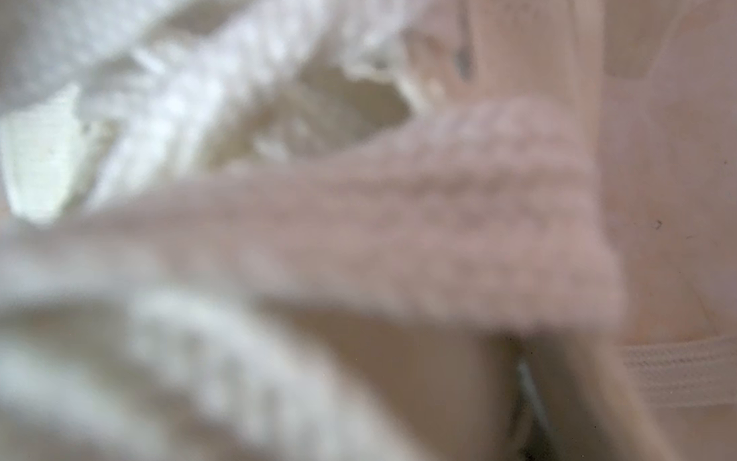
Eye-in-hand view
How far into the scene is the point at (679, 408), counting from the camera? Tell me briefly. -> Along the camera's viewing axis, the point at (679, 408) is 12.5 cm out.
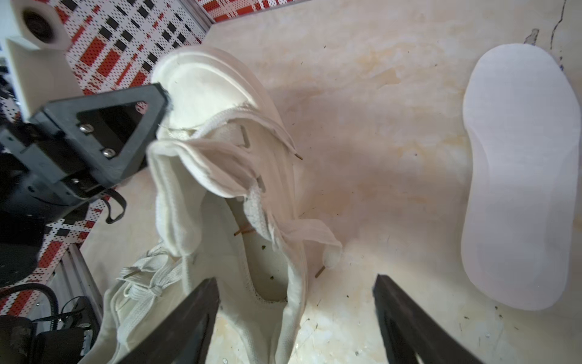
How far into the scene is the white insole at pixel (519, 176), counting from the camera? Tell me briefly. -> Along the camera's viewing axis, the white insole at pixel (519, 176) is 18.4 cm out.
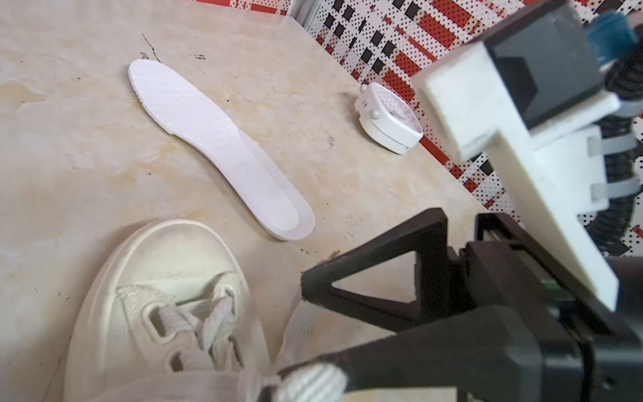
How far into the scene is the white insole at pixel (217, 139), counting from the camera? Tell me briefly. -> Along the camera's viewing axis, the white insole at pixel (217, 139) is 36.3 cm out.
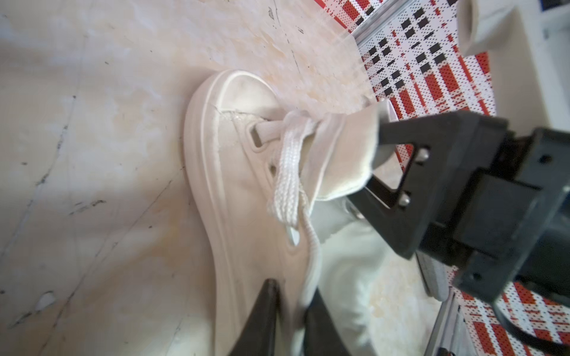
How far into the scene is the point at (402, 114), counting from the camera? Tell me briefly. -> Along the camera's viewing axis, the point at (402, 114) is 58.6 cm out.
